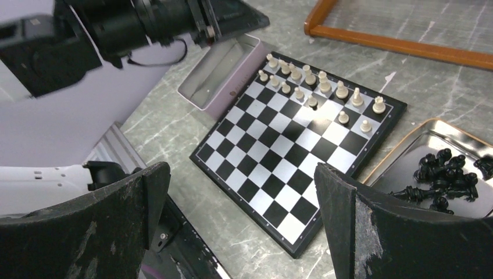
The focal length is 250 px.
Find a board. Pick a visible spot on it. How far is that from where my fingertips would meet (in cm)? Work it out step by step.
Where the fingertips would meet: at (241, 170), depth ≈ 14.9 cm
Board: at (274, 136), depth ≈ 44.7 cm
Forward = object depth - fingertip depth = 44.7 - 14.9 = 29.8 cm
Right of the fingertips ≈ 4.8 cm
Down from the fingertips ≈ -2.2 cm
Total distance = √(forward² + right² + down²) = √(29.8² + 4.8² + (-2.2)²) = 30.3 cm
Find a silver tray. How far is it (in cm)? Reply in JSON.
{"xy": [435, 136], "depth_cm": 34.9}
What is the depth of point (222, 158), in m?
0.476
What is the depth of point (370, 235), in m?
0.081
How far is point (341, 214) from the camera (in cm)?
10.6
